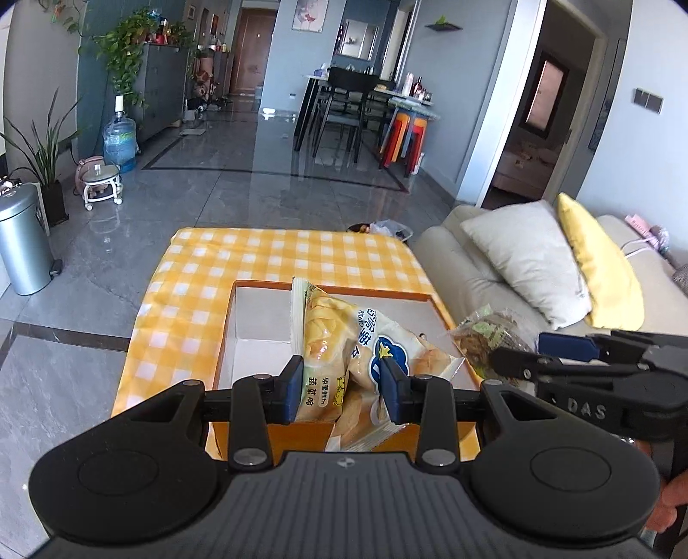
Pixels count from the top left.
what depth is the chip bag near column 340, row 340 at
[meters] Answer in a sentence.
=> The camera is separated from the chip bag near column 340, row 340 by 0.145m.
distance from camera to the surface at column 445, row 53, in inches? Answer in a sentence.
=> Relative to the camera, the surface at column 445, row 53 sits at a depth of 93.9in.
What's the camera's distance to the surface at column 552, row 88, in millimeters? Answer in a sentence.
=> The estimated depth of the surface at column 552, row 88 from the camera is 3418mm.
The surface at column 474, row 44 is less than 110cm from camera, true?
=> no
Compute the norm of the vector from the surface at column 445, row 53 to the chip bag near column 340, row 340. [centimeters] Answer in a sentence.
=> From the surface at column 445, row 53 to the chip bag near column 340, row 340 it is 334.4cm.
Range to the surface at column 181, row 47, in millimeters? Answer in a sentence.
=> The range from the camera to the surface at column 181, row 47 is 2225mm.
